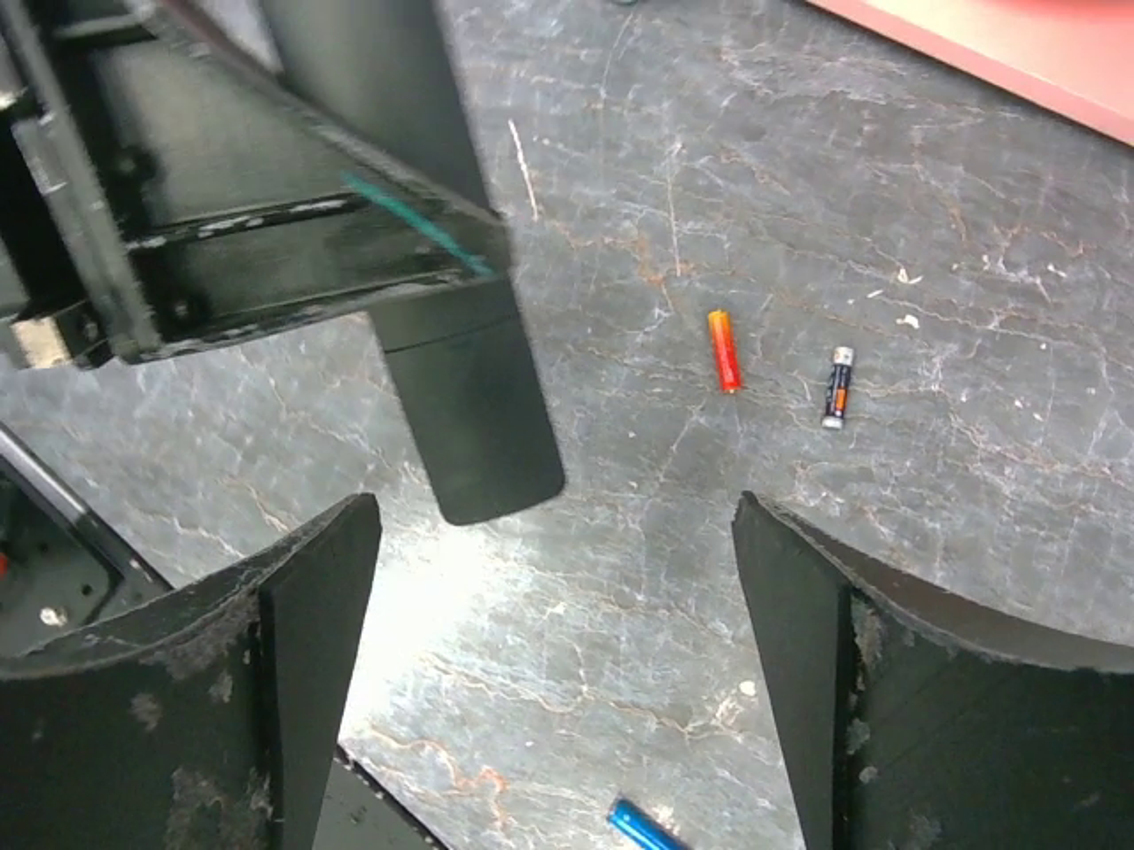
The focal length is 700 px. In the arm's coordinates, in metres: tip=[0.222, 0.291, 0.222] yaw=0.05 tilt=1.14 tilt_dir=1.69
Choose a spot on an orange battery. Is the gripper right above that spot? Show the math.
Orange battery: pixel (718, 319)
Spot straight below the gripper: (624, 563)
Offset right in the picture: about 0.054 m
Offset up in the picture: about 0.123 m
Picture right, in the arm's axes = (cos(yaw), sin(yaw)) = (cos(0.05), sin(0.05)) = (0.999, 0.050)
Picture up, in the arm's axes = (-sin(yaw), cos(yaw)) = (-0.050, 0.999)
Move = offset right * picture right + offset up * picture up = 0.054 * (0.999, 0.050) + 0.123 * (-0.050, 0.999) = (0.048, 0.126) m
Target = tip + move = (0.222, 0.291) + (0.048, 0.126) = (0.270, 0.417) m
Length of the move = sqrt(0.048^2 + 0.126^2) = 0.135 m
Lined up (within 0.02 m)? 0.135 >= 0.02, so no
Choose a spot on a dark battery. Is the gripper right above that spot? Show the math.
Dark battery: pixel (844, 355)
Spot straight below the gripper: (624, 563)
Offset right in the picture: about 0.115 m
Offset up in the picture: about 0.100 m
Picture right, in the arm's axes = (cos(yaw), sin(yaw)) = (cos(0.05), sin(0.05)) = (0.999, 0.050)
Picture up, in the arm's axes = (-sin(yaw), cos(yaw)) = (-0.050, 0.999)
Move = offset right * picture right + offset up * picture up = 0.115 * (0.999, 0.050) + 0.100 * (-0.050, 0.999) = (0.110, 0.106) m
Target = tip + move = (0.222, 0.291) + (0.110, 0.106) = (0.332, 0.397) m
Length of the move = sqrt(0.110^2 + 0.106^2) = 0.153 m
Lined up (within 0.02 m)? 0.153 >= 0.02, so no
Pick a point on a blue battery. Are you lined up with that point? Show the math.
Blue battery: pixel (631, 822)
Spot straight below the gripper: (624, 563)
Offset right in the picture: about -0.001 m
Offset up in the picture: about -0.119 m
Picture right, in the arm's axes = (cos(yaw), sin(yaw)) = (cos(0.05), sin(0.05)) = (0.999, 0.050)
Picture up, in the arm's axes = (-sin(yaw), cos(yaw)) = (-0.050, 0.999)
Move = offset right * picture right + offset up * picture up = -0.001 * (0.999, 0.050) + (-0.119) * (-0.050, 0.999) = (0.005, -0.119) m
Target = tip + move = (0.222, 0.291) + (0.005, -0.119) = (0.227, 0.172) m
Length of the move = sqrt(0.005^2 + (-0.119)^2) = 0.119 m
Lined up (within 0.02 m)? 0.119 >= 0.02, so no
